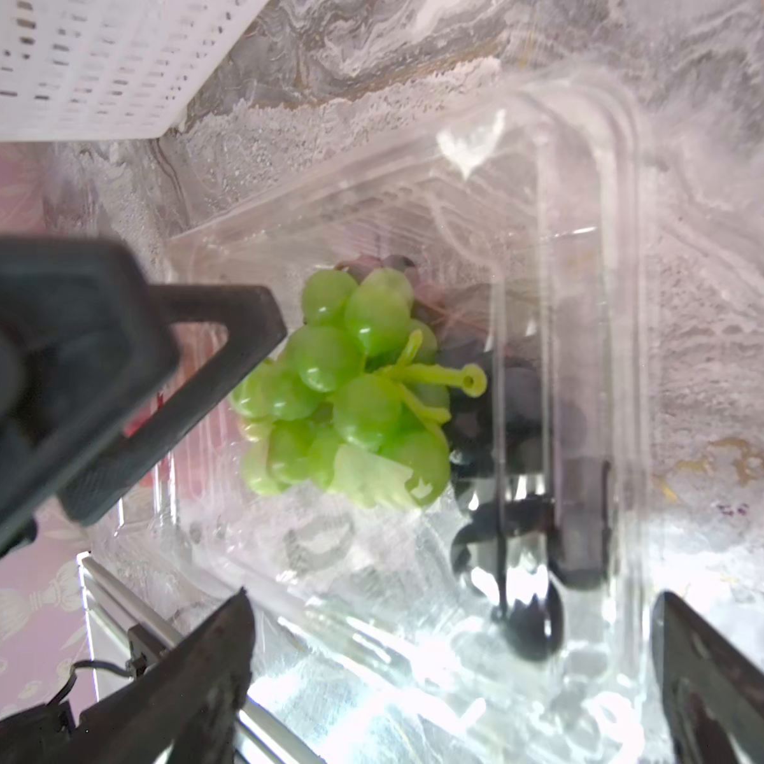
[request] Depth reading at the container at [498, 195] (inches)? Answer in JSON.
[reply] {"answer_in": 6.1}
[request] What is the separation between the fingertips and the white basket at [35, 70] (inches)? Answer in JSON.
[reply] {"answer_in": 10.7}
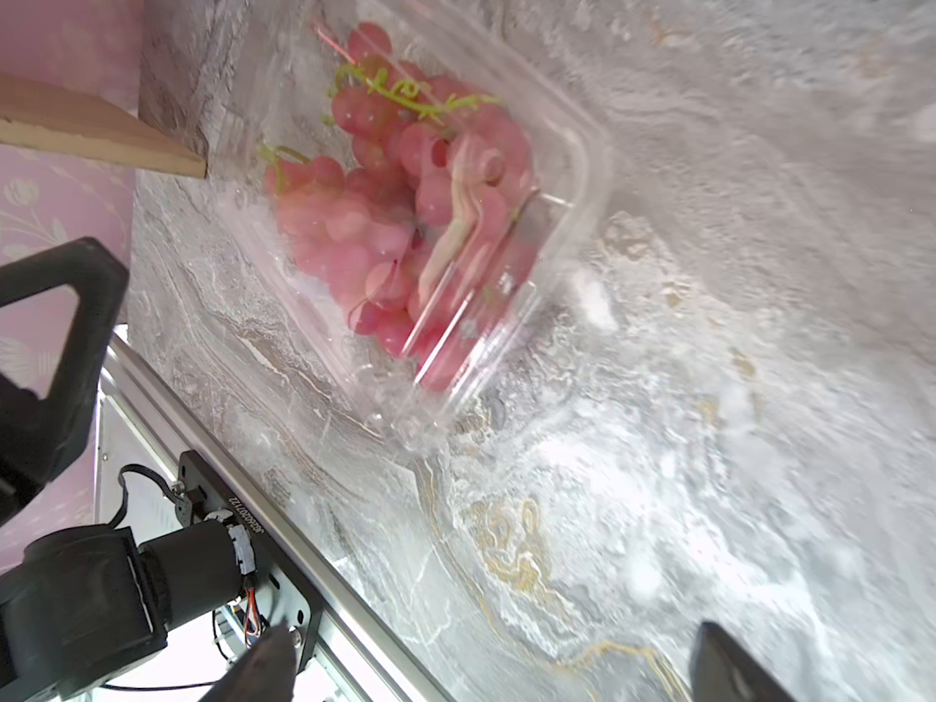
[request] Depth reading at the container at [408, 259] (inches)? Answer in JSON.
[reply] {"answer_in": 8.1}
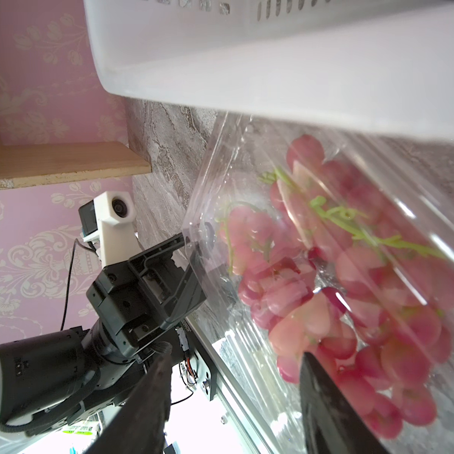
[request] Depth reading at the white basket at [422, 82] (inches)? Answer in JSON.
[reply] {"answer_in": 1.2}
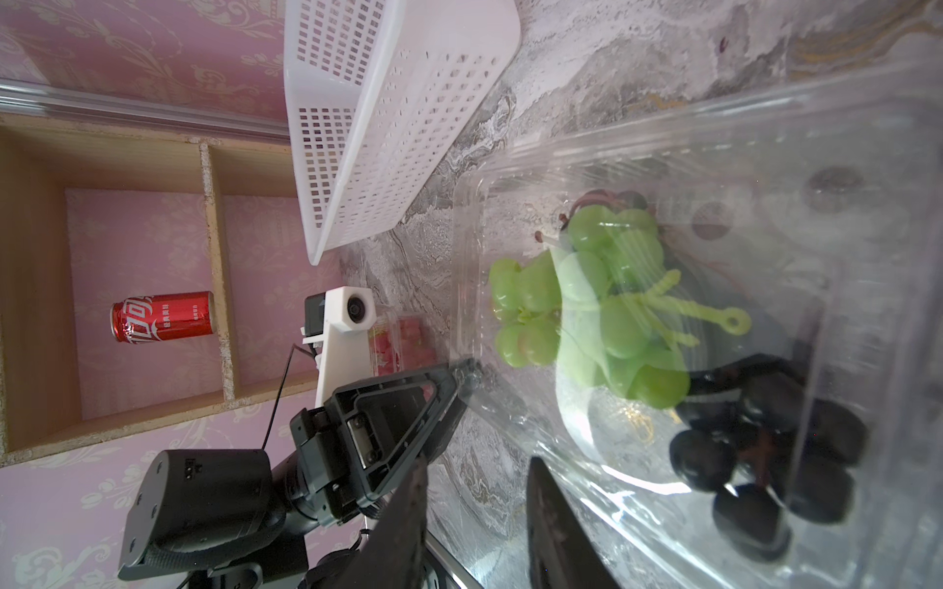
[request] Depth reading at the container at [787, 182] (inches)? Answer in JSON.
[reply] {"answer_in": 4.8}
